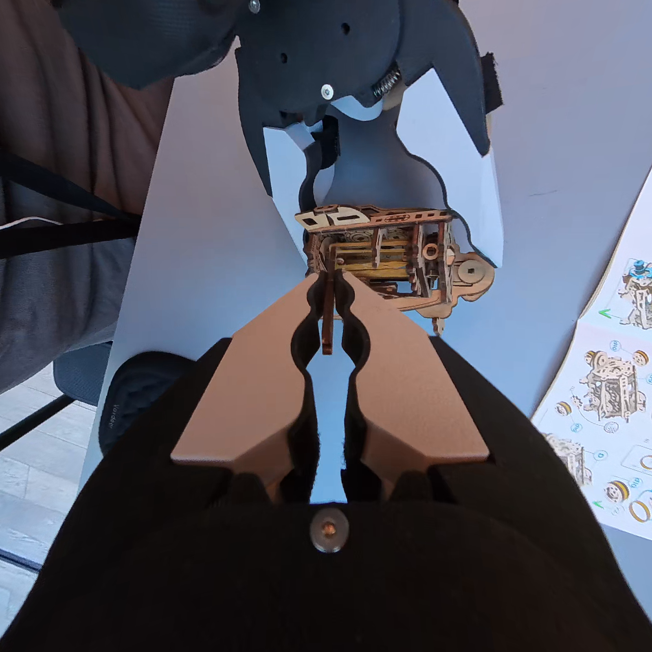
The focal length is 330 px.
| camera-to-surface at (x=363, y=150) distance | 8.9 inches |
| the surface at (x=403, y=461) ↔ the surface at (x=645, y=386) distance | 11.0 inches |
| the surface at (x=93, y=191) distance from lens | 9.8 inches |
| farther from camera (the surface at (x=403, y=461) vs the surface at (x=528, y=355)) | The surface at (x=528, y=355) |
